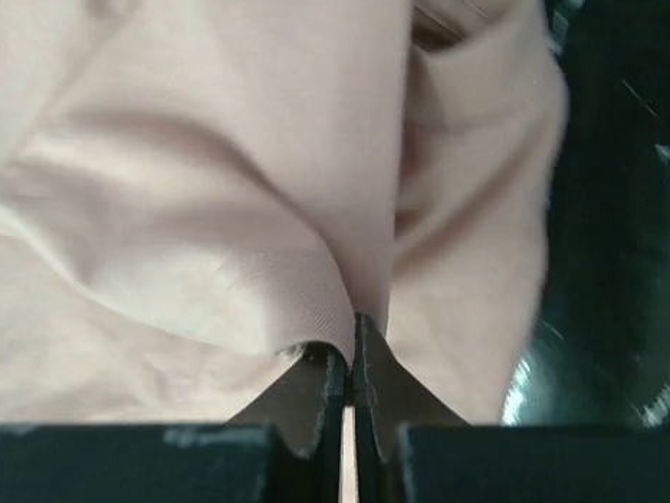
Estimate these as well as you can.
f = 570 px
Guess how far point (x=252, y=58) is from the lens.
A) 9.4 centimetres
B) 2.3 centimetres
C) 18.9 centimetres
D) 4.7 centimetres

C) 18.9 centimetres

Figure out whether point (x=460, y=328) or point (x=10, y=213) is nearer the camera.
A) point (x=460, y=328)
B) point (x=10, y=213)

A) point (x=460, y=328)

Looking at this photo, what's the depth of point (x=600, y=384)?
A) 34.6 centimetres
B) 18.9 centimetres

B) 18.9 centimetres

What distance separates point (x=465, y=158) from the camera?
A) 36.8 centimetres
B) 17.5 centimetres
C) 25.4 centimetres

B) 17.5 centimetres

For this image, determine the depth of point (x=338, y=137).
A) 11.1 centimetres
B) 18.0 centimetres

B) 18.0 centimetres

